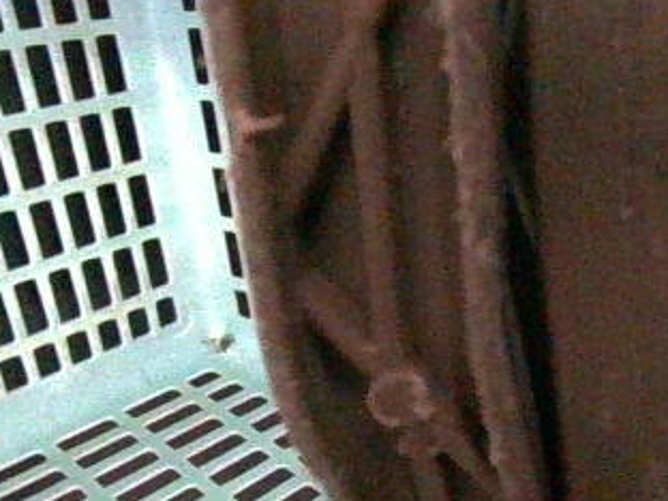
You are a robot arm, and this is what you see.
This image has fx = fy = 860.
- What's the difference between how far the surface at column 58, row 315 is and how far the surface at column 292, row 88 is from the camera? Answer in a sentence.
- The difference in camera distance, the surface at column 58, row 315 minus the surface at column 292, row 88, is 27.9 centimetres.
- What's the difference between how far the surface at column 69, row 157 is and how far the surface at column 317, row 275 is from the camera? Answer in a sentence.
- The difference in camera distance, the surface at column 69, row 157 minus the surface at column 317, row 275, is 27.3 centimetres.
- Along the viewing direction, how far away is the surface at column 320, row 95? Answer in a sentence.
- The distance from the camera to the surface at column 320, row 95 is 7.1 centimetres.
- Can you measure the surface at column 317, row 275 to the surface at column 58, row 315? Answer in a sentence.
- The actual distance between the surface at column 317, row 275 and the surface at column 58, row 315 is close to 29.7 centimetres.
